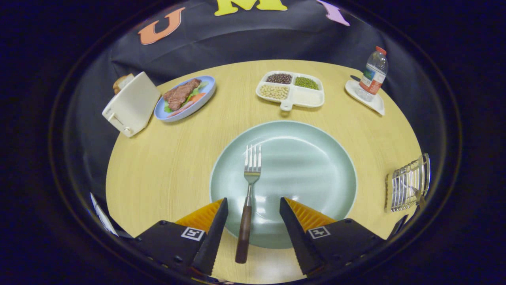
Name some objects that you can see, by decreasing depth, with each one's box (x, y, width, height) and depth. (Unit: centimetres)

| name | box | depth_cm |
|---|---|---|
| cooked steak | [163, 79, 38, 32] | 27.4 |
| blue plate | [154, 76, 62, 46] | 26.7 |
| white divided tray | [256, 71, 69, 40] | 25.5 |
| fork with wooden handle | [235, 145, 26, 119] | 18.7 |
| light green plate | [210, 121, 147, 128] | 18.3 |

